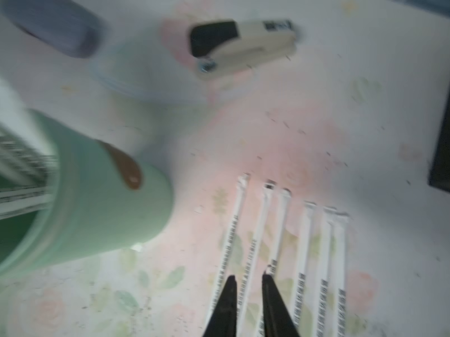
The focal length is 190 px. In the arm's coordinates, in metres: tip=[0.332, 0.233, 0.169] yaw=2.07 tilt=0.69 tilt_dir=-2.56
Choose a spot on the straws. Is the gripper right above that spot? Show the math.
Straws: at (261, 222)
Going straight down, the gripper lands at: (253, 245)
Offset right in the image ≈ 0.011 m
Offset up in the image ≈ 0.026 m
Image right, in the arm's axes = (cos(yaw), sin(yaw)) = (cos(2.07), sin(2.07)) = (-0.479, 0.878)
Image up, in the arm's axes = (-sin(yaw), cos(yaw)) = (-0.878, -0.479)
Move = offset right * image right + offset up * image up = 0.011 * (-0.479, 0.878) + 0.026 * (-0.878, -0.479) = (-0.028, -0.003) m
Target = tip + move = (0.332, 0.233) + (-0.028, -0.003) = (0.304, 0.230) m
Length of the move = sqrt((-0.028)^2 + (-0.003)^2) = 0.028 m
Lined up (within 0.02 m)? 0.028 >= 0.02, so no
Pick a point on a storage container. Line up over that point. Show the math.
Storage container: at (94, 204)
Going straight down, the gripper lands at: (253, 245)
Offset right in the image ≈ -0.114 m
Offset up in the image ≈ 0.038 m
Image right, in the arm's axes = (cos(yaw), sin(yaw)) = (cos(2.07), sin(2.07)) = (-0.479, 0.878)
Image up, in the arm's axes = (-sin(yaw), cos(yaw)) = (-0.878, -0.479)
Move = offset right * image right + offset up * image up = -0.114 * (-0.479, 0.878) + 0.038 * (-0.878, -0.479) = (0.021, -0.118) m
Target = tip + move = (0.332, 0.233) + (0.021, -0.118) = (0.353, 0.115) m
Length of the move = sqrt(0.021^2 + (-0.118)^2) = 0.120 m
Lined up already (within 0.02 m)? 0.120 >= 0.02, so no
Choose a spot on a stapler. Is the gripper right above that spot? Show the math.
Stapler: at (243, 43)
Going straight down, the gripper lands at: (253, 245)
Offset right in the image ≈ -0.012 m
Offset up in the image ≈ 0.249 m
Image right, in the arm's axes = (cos(yaw), sin(yaw)) = (cos(2.07), sin(2.07)) = (-0.479, 0.878)
Image up, in the arm's axes = (-sin(yaw), cos(yaw)) = (-0.878, -0.479)
Move = offset right * image right + offset up * image up = -0.012 * (-0.479, 0.878) + 0.249 * (-0.878, -0.479) = (-0.213, -0.130) m
Target = tip + move = (0.332, 0.233) + (-0.213, -0.130) = (0.119, 0.103) m
Length of the move = sqrt((-0.213)^2 + (-0.130)^2) = 0.250 m
Lined up (within 0.02 m)? 0.250 >= 0.02, so no
